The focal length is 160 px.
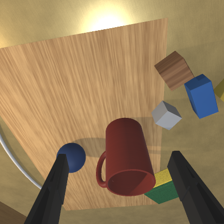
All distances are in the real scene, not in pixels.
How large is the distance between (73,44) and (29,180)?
0.368 metres

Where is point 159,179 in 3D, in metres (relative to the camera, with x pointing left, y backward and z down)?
(-0.110, -0.387, 0.156)

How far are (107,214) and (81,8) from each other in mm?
585

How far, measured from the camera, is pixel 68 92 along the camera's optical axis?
0.262 metres

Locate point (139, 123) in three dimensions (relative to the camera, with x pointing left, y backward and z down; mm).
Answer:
(-50, -303, 21)

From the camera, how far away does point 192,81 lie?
249 millimetres

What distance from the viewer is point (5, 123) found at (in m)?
0.297

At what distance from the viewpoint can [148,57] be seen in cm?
23.2

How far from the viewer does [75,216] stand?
551 mm

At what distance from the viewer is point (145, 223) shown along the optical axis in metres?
0.590

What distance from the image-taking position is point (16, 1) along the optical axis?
0.610 ft

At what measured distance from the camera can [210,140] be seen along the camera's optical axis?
1.117 feet

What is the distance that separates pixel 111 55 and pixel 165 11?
0.083 meters

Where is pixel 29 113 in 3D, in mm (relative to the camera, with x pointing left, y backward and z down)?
(149, -284, 2)

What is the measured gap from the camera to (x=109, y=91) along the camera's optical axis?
0.263 meters

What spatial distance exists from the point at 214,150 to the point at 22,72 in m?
0.398
